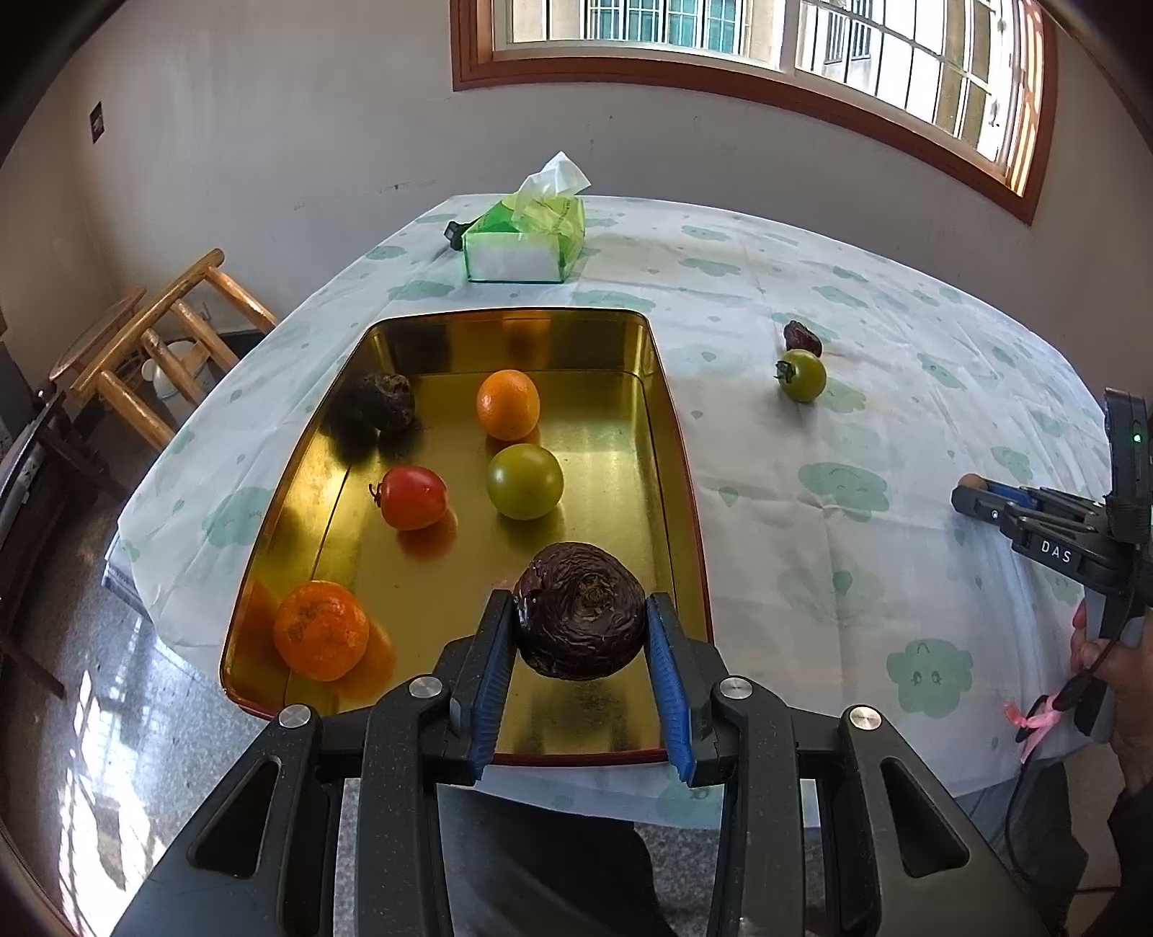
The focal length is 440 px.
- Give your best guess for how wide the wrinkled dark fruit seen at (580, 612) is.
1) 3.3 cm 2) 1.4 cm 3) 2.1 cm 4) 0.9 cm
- 1
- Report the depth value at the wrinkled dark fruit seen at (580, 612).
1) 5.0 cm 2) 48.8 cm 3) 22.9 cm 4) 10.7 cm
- 4
